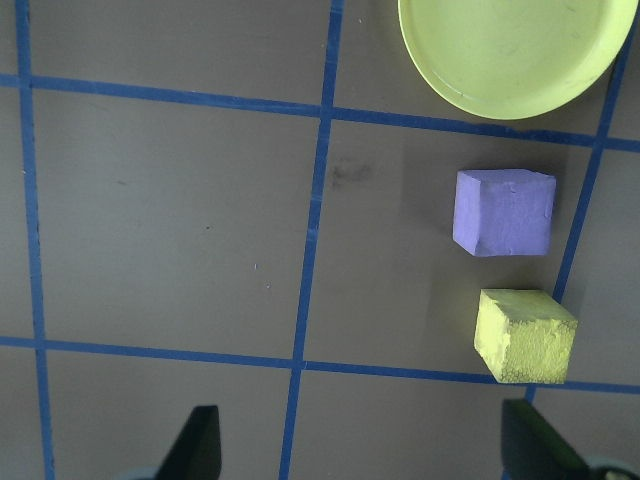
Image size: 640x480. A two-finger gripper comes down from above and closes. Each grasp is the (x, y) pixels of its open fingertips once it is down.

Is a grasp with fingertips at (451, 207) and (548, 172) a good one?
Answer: Yes

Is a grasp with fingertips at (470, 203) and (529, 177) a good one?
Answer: No

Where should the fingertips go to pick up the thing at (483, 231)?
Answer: [[486, 258], [508, 154]]

